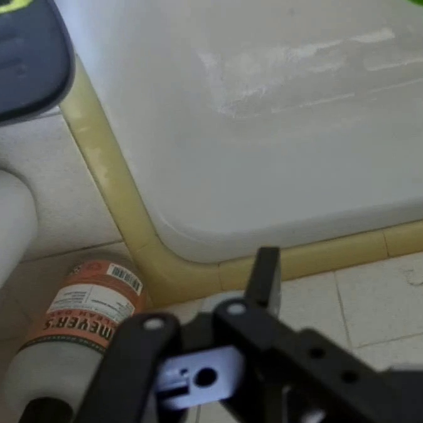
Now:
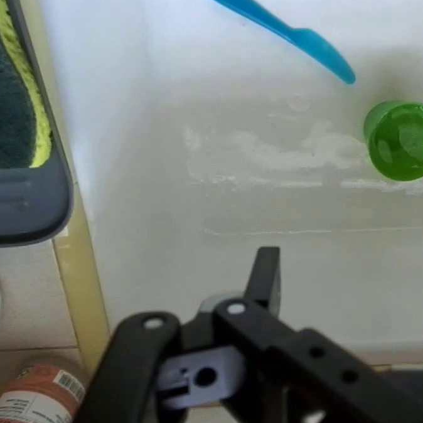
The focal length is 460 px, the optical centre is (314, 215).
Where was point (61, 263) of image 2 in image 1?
[83, 148]
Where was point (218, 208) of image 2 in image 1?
[237, 89]
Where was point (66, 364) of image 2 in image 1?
[116, 259]
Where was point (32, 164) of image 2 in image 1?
[14, 1]
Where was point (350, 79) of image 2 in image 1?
out of view
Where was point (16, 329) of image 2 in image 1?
[56, 231]
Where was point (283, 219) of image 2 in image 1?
[308, 89]
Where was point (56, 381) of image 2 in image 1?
[110, 273]
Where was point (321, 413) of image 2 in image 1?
on the gripper
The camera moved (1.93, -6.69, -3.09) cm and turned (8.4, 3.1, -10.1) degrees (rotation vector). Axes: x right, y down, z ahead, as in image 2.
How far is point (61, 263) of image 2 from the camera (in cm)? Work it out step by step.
In image 1: (83, 148)
Lens distortion: small
With the camera's turn undone = (83, 148) rotated by (-8.4, -3.1, 10.1) degrees = (65, 173)
Shift in y = 173 − 263 = -90 px
Pixels from centre = 173 − 215 = -42 px
Depth = (focal length × move down − pixels from centre × move ahead) / shift = (460 × (-6.69) − (-42) × (-3.09)) / (-90) = (-3077.4 − 129.78) / (-90) = -3207.18 / (-90) = 35.6 cm
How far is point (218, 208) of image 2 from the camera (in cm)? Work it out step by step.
In image 1: (237, 89)
Lens distortion: small
With the camera's turn undone = (237, 89) rotated by (-8.4, -3.1, 10.1) degrees = (231, 145)
Shift in y = 145 − 208 = -63 px
Pixels from centre = 145 − 215 = -70 px
Depth = (focal length × move down − pixels from centre × move ahead) / shift = (460 × (-6.69) − (-70) × (-3.09)) / (-63) = (-3077.4 − 216.3) / (-63) = -3293.7 / (-63) = 52.3 cm
